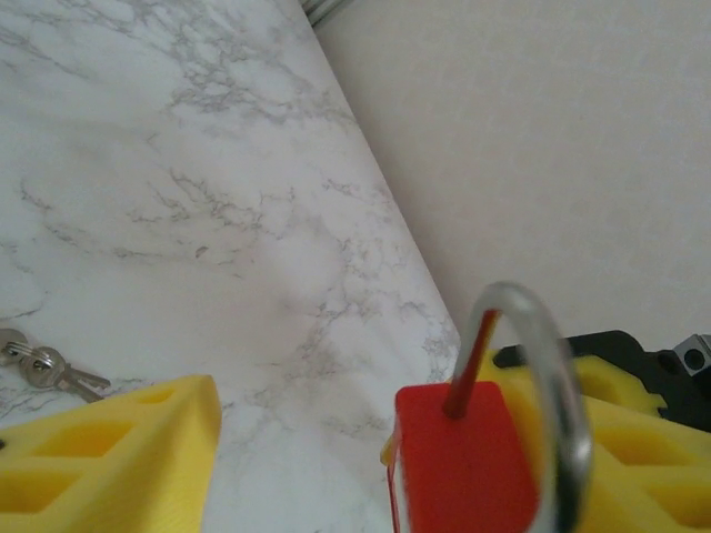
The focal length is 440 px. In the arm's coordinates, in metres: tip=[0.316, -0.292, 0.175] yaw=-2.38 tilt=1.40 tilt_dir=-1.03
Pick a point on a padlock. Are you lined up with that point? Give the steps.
Padlock: at (460, 478)
Where the gripper would land if lowered straight down: (358, 400)
Error right in the image ≈ -0.001 m
Error up in the image ≈ -0.021 m
Image right, in the arm's axes = (cos(yaw), sin(yaw)) = (cos(-2.38), sin(-2.38)) = (-0.724, -0.690)
Image up, in the arm's axes = (-sin(yaw), cos(yaw)) = (0.690, -0.724)
Move = error right × image right + error up × image up = -0.001 × (-0.724, -0.690) + (-0.021) × (0.690, -0.724) = (-0.014, 0.016) m
New position = tip + move = (0.316, -0.292) + (-0.014, 0.016) = (0.302, -0.276) m
Distance to move = √((-0.014)² + 0.016²) = 0.021 m
Lined up (within 0.02 m)? 0.021 ≥ 0.02, so no
